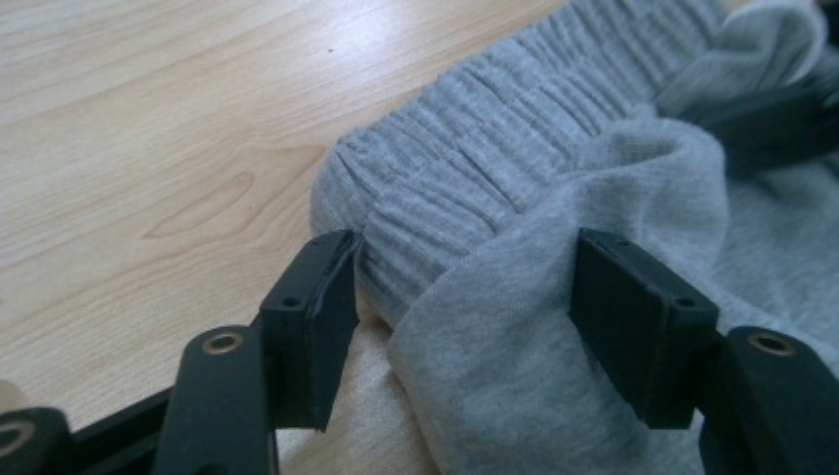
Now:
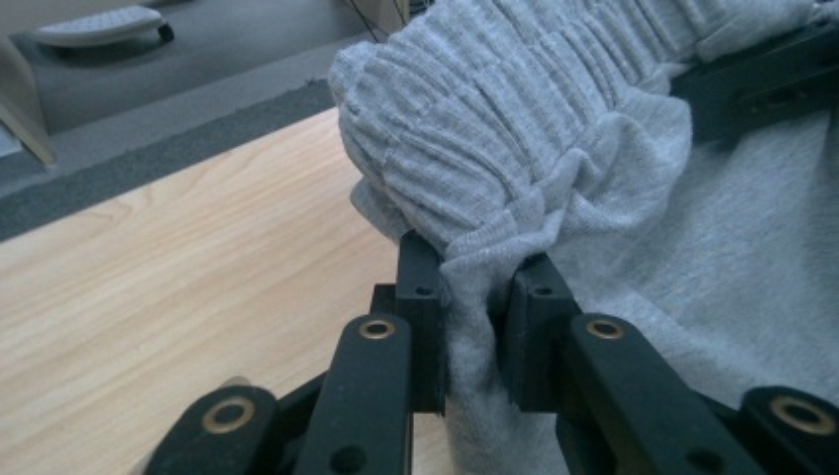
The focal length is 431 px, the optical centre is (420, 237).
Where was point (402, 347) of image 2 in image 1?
on the gripper
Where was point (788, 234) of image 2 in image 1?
out of view
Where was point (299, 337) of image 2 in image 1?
[92, 184]
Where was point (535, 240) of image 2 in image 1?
moved
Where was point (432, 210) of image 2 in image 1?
moved
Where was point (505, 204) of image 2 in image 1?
moved
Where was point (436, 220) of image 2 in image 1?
moved
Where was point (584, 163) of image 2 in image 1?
moved
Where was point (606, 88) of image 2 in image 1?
moved
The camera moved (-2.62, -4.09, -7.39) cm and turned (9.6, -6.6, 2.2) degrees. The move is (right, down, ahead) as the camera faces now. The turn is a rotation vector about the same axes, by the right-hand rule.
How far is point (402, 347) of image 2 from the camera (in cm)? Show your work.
Same point in image 1: it moves with the camera, so can't triangulate
Depth by eye: about 6.8 cm
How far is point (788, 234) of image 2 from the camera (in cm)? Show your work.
Same point in image 1: out of view, so can't triangulate
Depth by eye: about 11.6 cm
